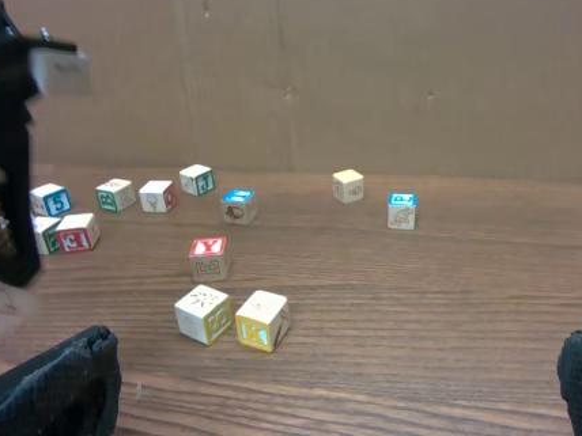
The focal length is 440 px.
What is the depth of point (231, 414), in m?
0.29
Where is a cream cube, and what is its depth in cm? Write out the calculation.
Position in the image: (204, 307)
Opposite edges: (184, 294), (224, 334)
Apparent span = sqrt((224 - 184)**2 + (334 - 294)**2) = 57 px
True span ~ 4.4 cm
Distance from the camera = focal length * true span / apparent span = 440 * 4.4 / 57 = 34.0 cm
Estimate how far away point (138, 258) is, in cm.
45.1
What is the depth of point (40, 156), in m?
0.72
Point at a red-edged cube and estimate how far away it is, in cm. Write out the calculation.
Position in the image: (210, 260)
Opposite edges: (207, 238), (211, 280)
Apparent span = sqrt((211 - 207)**2 + (280 - 238)**2) = 42 px
True span ~ 3.9 cm
Distance from the camera = focal length * true span / apparent span = 440 * 3.9 / 42 = 40.9 cm
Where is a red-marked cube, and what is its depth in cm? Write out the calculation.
Position in the image: (76, 232)
Opposite edges: (75, 214), (79, 251)
Apparent span = sqrt((79 - 75)**2 + (251 - 214)**2) = 37 px
True span ~ 3.9 cm
Distance from the camera = focal length * true span / apparent span = 440 * 3.9 / 37 = 46.4 cm
